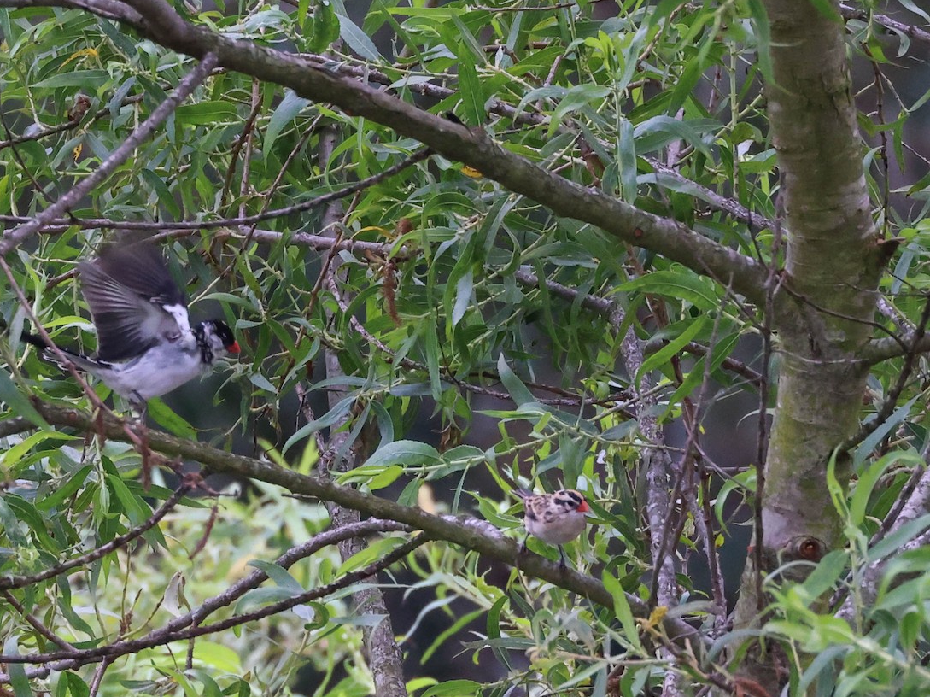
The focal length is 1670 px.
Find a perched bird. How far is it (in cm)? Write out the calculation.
Position in the image: (141, 327)
Endpoints: (81, 264), (190, 378)
Size in pixels = sqrt((190 - 81)^2 + (378 - 264)^2) = 158 px
Physical size: about 10.6 cm
Distance from the camera = focal length * physical size / size in pixels = 1670 * 10.6 / 158 = 112.0 cm
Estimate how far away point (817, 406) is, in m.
0.827
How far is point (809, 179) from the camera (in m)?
0.798
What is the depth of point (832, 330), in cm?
82.0
